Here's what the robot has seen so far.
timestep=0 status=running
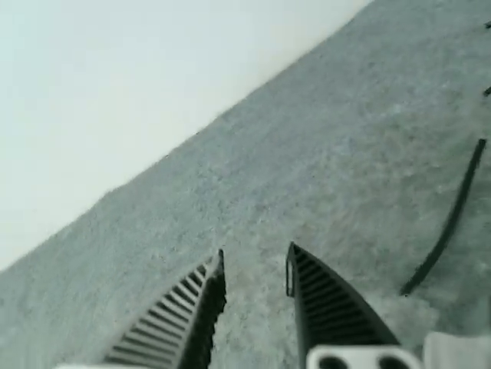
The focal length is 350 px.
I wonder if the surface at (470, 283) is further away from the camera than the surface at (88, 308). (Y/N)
N

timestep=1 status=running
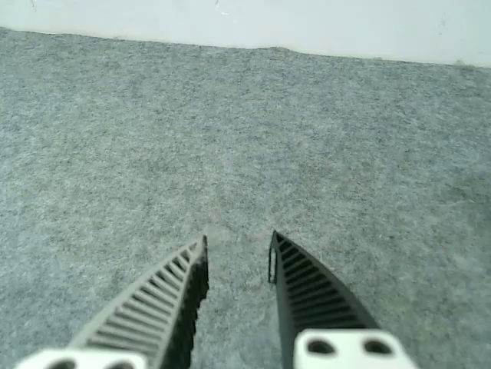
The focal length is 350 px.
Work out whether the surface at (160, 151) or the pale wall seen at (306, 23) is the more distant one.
the pale wall seen at (306, 23)

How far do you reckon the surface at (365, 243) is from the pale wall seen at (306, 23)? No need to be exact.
24 cm

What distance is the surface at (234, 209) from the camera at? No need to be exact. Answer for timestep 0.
28 cm

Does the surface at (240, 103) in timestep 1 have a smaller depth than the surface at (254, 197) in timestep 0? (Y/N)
N

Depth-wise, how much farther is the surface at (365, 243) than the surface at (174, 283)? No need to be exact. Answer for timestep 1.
13 cm

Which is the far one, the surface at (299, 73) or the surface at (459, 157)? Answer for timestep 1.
the surface at (299, 73)

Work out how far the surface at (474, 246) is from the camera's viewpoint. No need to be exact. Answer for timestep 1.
23 cm

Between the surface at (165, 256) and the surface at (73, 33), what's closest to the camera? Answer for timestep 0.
the surface at (165, 256)

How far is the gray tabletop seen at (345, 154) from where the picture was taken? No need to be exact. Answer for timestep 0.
29 cm

